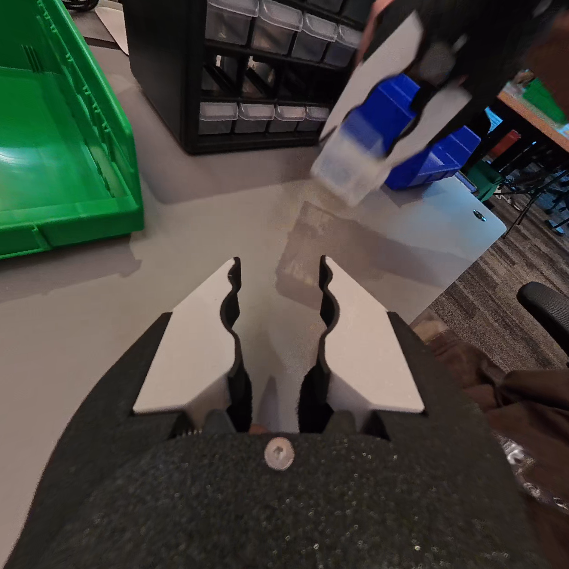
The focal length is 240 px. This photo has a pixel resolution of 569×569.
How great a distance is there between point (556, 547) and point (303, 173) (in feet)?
1.50

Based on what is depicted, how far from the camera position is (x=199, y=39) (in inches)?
8.58

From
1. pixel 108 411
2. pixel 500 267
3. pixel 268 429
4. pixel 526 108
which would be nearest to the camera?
pixel 108 411

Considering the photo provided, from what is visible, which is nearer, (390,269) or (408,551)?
(408,551)

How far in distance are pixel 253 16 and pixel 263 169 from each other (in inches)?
5.91

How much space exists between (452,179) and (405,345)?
718 millimetres

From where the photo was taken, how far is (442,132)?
0.21 m

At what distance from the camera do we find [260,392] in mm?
197

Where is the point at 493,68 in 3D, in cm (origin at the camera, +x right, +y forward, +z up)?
(15.2, 17.7, 15.6)

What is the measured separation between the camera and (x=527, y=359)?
140.8 centimetres

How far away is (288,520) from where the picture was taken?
0.135 feet

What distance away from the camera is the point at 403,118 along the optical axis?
1.312ft

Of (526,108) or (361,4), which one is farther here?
(526,108)

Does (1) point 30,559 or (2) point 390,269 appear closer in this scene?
(1) point 30,559

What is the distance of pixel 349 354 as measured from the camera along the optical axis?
76 millimetres

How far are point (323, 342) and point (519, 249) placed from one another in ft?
9.80

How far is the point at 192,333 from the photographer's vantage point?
8.3 cm

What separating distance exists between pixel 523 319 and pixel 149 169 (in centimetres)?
222.0

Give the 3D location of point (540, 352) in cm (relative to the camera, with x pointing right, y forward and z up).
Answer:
(156.8, 148.8, -41.9)

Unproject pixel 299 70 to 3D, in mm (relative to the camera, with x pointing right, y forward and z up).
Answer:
(20, 328, 288)

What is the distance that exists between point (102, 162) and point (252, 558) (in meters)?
0.29

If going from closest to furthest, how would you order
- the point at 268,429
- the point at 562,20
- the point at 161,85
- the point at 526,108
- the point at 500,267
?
the point at 268,429
the point at 562,20
the point at 161,85
the point at 526,108
the point at 500,267

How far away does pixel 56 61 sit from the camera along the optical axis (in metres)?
0.28
